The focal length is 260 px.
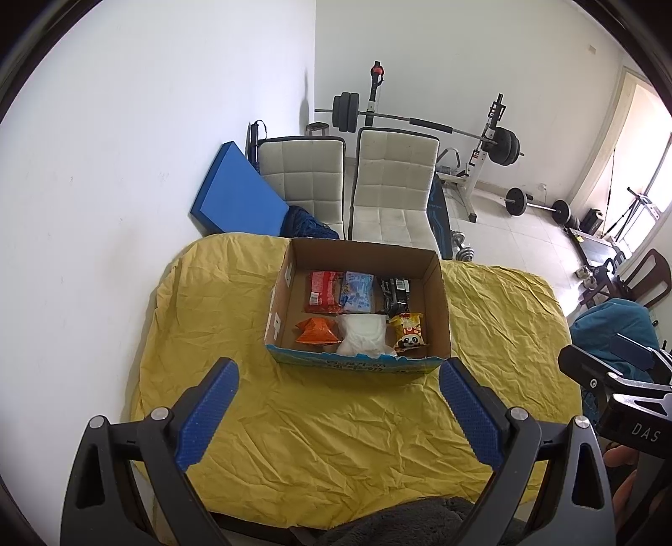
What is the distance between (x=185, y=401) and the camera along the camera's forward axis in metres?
0.073

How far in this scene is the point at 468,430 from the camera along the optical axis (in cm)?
7.7

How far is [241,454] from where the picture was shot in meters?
0.365

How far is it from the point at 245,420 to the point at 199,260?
1.319 ft

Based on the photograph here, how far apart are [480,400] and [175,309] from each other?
614mm

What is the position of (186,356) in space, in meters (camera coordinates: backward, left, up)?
(-0.466, 0.322, -0.153)

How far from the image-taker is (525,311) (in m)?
0.574

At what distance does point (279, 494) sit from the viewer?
13.27 inches

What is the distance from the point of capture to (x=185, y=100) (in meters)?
0.435

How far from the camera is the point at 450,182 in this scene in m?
2.171

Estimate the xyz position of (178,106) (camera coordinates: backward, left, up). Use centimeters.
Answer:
(-41.9, 38.6, 43.4)

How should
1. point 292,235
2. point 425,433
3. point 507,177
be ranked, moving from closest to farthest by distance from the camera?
point 425,433
point 292,235
point 507,177

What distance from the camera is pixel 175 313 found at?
1.675 ft

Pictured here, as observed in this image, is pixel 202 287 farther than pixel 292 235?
No

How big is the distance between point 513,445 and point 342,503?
454mm

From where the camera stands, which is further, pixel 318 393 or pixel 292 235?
pixel 292 235

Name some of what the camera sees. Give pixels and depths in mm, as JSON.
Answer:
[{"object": "open cardboard box", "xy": [438, 302], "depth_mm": 495}]

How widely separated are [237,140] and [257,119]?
0.649ft
